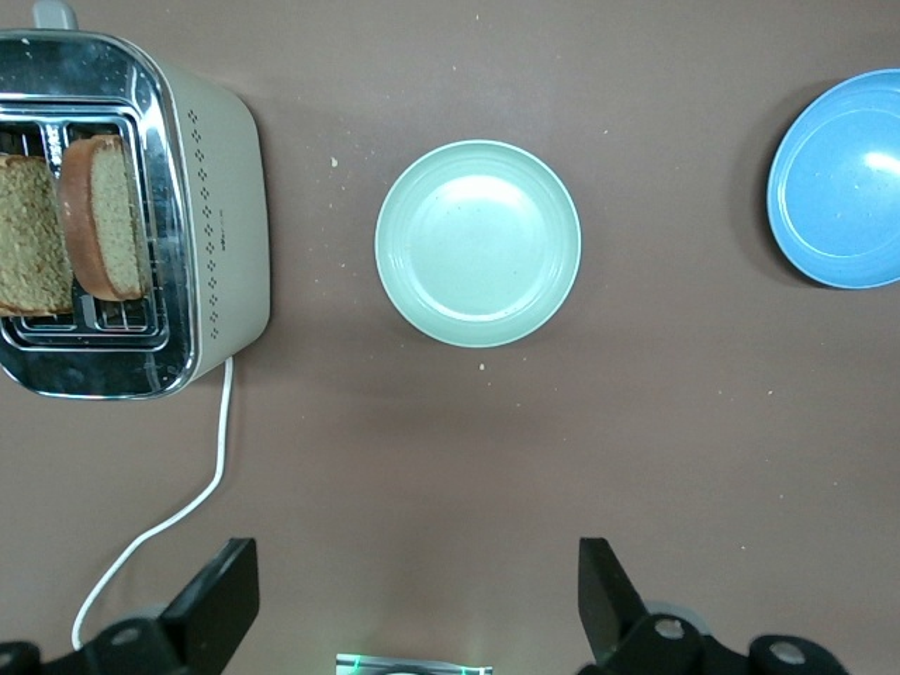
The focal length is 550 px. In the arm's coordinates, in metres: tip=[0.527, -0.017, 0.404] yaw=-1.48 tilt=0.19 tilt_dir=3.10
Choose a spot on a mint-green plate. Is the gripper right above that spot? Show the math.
Mint-green plate: pixel (476, 232)
Where the gripper would land: (453, 295)
Offset right in the picture ≈ 0.023 m
Offset up in the picture ≈ 0.063 m
Picture right, in the arm's axes = (cos(yaw), sin(yaw)) = (cos(-1.48), sin(-1.48)) = (0.091, -0.996)
Picture up, in the arm's axes = (-sin(yaw), cos(yaw)) = (0.996, 0.091)
Move = offset right * picture right + offset up * picture up = 0.023 * (0.091, -0.996) + 0.063 * (0.996, 0.091) = (0.065, -0.017) m
Goal = tip + move = (0.527, -0.017) + (0.065, -0.017) = (0.592, -0.034) m
Distance to move = sqrt(0.065^2 + (-0.017)^2) = 0.067 m
Lined up (within 0.02 m)? 0.067 >= 0.02, so no
